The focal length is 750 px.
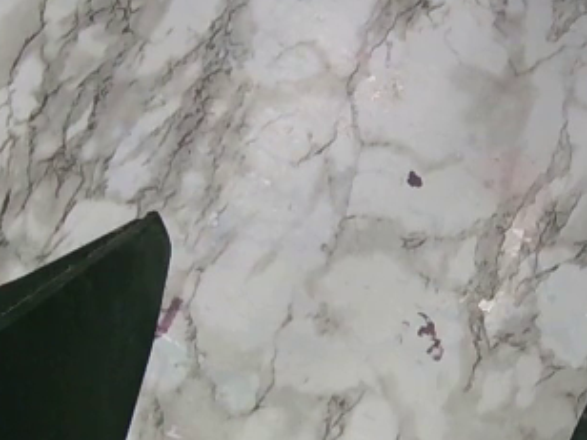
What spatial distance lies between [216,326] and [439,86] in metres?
0.174

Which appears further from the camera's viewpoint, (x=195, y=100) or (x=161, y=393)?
(x=195, y=100)

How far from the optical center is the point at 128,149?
0.394 metres

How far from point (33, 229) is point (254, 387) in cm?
13.1

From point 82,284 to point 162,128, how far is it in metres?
0.284

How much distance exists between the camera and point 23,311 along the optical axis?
106 mm

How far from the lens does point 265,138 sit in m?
0.399

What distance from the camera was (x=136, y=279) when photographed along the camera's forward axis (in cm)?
14.2

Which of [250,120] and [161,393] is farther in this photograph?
[250,120]

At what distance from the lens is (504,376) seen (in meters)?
0.385

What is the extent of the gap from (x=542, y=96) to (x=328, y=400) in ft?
0.672

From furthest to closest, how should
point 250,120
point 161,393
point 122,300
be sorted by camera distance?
1. point 250,120
2. point 161,393
3. point 122,300

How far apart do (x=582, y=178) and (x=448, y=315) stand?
11.1cm

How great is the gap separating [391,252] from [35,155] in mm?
184

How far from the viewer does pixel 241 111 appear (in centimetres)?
40.1

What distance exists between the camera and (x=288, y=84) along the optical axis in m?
0.405

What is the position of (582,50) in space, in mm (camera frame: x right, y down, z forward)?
(171, -100, 419)

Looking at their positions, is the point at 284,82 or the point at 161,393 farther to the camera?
the point at 284,82

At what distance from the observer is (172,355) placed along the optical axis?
0.379m

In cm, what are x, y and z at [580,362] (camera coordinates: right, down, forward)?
(15.2, 7.7, 38.8)

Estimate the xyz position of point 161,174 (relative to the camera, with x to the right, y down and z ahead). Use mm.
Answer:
(-66, -24, 393)

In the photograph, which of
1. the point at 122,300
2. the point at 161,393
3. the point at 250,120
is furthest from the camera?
the point at 250,120

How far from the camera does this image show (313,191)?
1.300 ft
